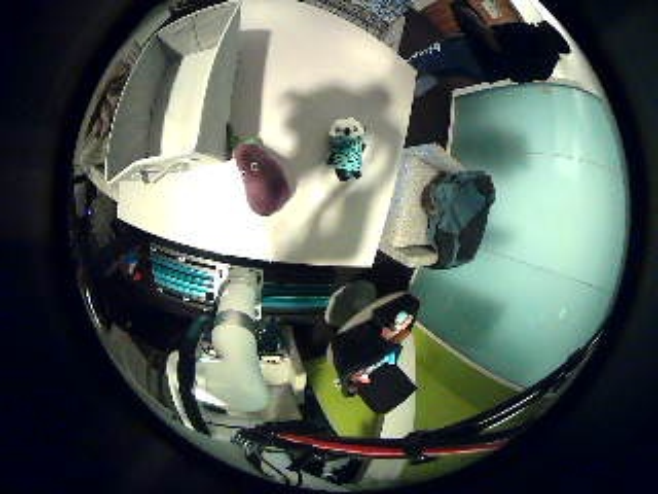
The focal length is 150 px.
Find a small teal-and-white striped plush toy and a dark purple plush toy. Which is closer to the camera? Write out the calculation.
Small teal-and-white striped plush toy: pixel (348, 147), depth ≈ 33.7 cm
Dark purple plush toy: pixel (264, 178), depth ≈ 24.0 cm
Compare the depths: 24.0 < 33.7
Closer: dark purple plush toy
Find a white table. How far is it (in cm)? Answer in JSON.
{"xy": [340, 221], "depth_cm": 41.7}
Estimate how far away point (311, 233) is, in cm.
38.4
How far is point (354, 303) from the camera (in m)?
1.49
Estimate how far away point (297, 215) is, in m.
0.36
